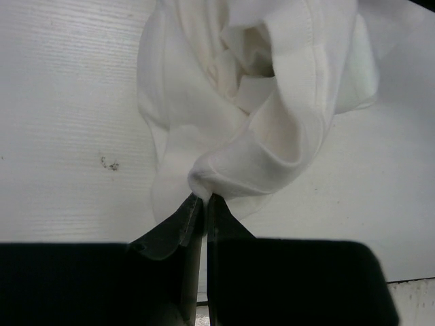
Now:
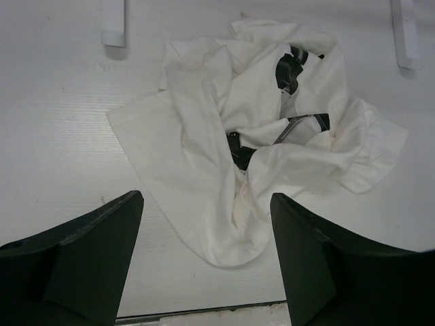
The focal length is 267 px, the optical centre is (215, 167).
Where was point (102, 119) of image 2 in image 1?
[102, 34]
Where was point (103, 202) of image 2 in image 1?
[104, 165]
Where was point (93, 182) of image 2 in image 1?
[88, 134]
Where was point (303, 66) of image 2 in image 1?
out of view
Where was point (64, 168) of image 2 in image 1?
[42, 110]
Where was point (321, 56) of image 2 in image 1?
out of view
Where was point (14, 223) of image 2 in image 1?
out of view
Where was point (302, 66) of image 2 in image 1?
out of view
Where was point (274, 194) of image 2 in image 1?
on the gripper
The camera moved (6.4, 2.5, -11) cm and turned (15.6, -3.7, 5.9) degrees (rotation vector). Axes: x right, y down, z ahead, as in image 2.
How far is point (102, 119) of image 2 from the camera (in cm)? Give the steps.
Match in image 1: (102, 34)
Lens distortion: small
With the camera's turn undone = (102, 34) rotated by (-15.6, 3.7, -5.9) degrees = (122, 127)
Shift in x = 122 - 102 = 20 px
Pixels from centre = 122 - 215 = -93 px
Depth = (focal length * move right - pixels from centre * move ahead) / shift = (267 * 6.4 - (-93) * (-11)) / 20 = (1708.8 - 1023) / 20 = 685.8 / 20 = 34.3 cm
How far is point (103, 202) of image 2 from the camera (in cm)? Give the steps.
Match in image 1: (104, 165)
Lens distortion: small
With the camera's turn undone = (104, 165) rotated by (-15.6, 3.7, -5.9) degrees = (124, 249)
Shift in y = 249 - 202 = 47 px
Pixels from centre = 249 - 167 = 82 px
Depth = (focal length * move down - pixels from centre * move ahead) / shift = (267 * 2.5 - 82 * (-11)) / 47 = (667.5 - (-902)) / 47 = 1569.5 / 47 = 33.4 cm
